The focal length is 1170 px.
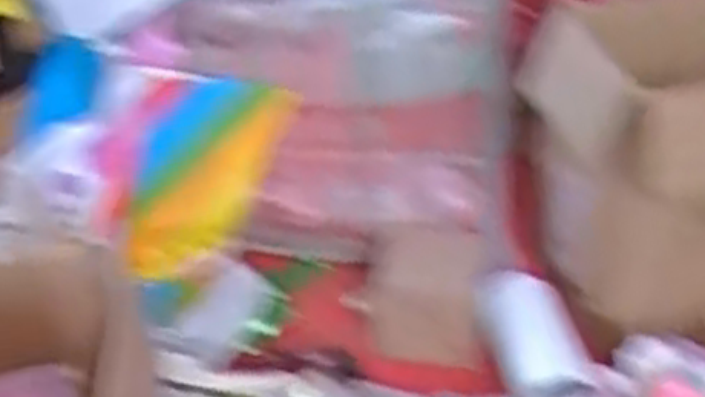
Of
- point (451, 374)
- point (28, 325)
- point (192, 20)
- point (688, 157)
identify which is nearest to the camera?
point (28, 325)

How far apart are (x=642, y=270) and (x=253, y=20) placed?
0.544 metres

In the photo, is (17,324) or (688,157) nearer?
(17,324)

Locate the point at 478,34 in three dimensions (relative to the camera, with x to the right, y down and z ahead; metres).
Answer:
(0.157, -0.204, 1.468)

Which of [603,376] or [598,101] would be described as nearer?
[603,376]

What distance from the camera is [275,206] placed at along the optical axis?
1324 mm

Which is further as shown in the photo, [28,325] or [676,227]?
[676,227]

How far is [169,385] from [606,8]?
61.3cm

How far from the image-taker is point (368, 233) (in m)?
1.325

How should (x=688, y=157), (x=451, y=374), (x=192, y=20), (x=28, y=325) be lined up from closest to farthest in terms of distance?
1. (x=28, y=325)
2. (x=688, y=157)
3. (x=451, y=374)
4. (x=192, y=20)

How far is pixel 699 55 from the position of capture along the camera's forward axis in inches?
53.55

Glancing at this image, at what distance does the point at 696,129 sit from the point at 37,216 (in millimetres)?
684

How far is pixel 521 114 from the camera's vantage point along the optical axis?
4.375 ft

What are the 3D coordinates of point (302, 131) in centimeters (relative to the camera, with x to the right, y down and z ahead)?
(-5.6, -7.5, 130.8)

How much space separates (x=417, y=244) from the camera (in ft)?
4.334

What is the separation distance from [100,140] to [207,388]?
1.109ft

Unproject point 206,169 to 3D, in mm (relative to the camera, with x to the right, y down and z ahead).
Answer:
(-167, -33, 1328)

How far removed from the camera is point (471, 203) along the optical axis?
136.6 centimetres

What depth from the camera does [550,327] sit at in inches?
47.69

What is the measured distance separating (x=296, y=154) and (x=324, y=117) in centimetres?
5.2

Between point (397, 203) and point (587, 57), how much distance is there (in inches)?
10.42

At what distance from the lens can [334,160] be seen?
1318 mm

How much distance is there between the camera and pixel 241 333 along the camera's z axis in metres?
1.275
